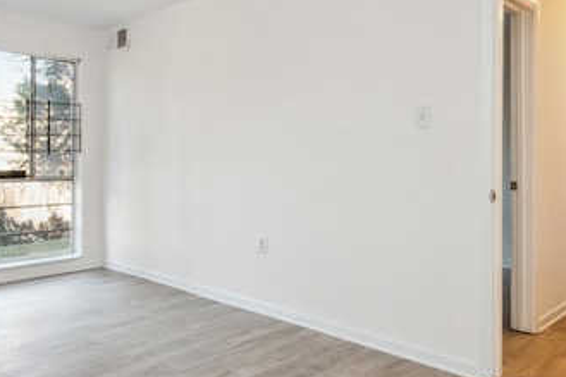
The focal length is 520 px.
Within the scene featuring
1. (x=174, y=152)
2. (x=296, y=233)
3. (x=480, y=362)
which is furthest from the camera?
(x=174, y=152)

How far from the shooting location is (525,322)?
3.95m

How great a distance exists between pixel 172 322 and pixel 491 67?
8.38 ft

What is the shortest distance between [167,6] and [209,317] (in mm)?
2752

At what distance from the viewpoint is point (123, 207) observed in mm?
5237

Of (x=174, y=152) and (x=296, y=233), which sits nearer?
(x=296, y=233)

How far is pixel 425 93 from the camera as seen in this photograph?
3166 millimetres

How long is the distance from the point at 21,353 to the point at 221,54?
266 cm

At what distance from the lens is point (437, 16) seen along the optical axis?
310 centimetres

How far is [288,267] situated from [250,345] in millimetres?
691

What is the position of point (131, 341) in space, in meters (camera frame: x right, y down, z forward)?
(-0.97, 0.98, 3.29)

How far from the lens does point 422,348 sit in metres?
3.25

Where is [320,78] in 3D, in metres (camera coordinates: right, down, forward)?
(0.24, -0.75, 3.61)

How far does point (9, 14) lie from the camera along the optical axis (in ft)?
14.7

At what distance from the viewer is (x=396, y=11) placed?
325 cm

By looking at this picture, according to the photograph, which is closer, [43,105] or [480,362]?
[480,362]

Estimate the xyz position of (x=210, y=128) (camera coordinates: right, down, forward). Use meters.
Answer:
(-0.62, -0.51, 4.35)

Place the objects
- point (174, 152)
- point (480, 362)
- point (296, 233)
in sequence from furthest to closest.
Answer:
point (174, 152) > point (296, 233) > point (480, 362)

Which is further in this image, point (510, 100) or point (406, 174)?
point (510, 100)

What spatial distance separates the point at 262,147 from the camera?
3.97m

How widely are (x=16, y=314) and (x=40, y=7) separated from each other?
272 cm

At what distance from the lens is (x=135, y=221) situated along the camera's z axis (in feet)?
16.8

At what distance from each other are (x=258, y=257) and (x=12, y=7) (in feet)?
10.3
